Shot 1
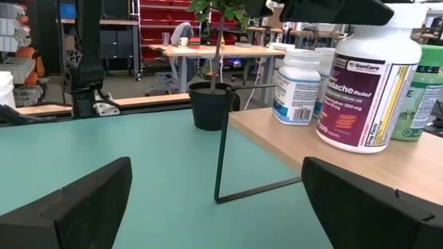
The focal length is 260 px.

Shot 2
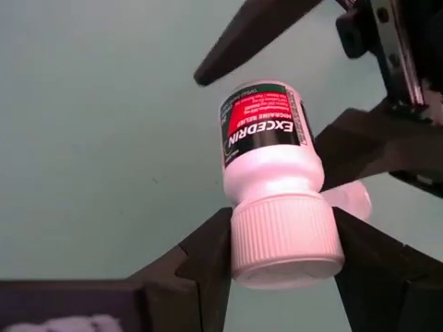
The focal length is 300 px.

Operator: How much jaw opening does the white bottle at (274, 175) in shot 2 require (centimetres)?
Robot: roughly 3.3 cm
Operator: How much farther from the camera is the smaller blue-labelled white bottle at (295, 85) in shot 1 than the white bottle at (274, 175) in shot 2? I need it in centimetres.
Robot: 18.4 cm
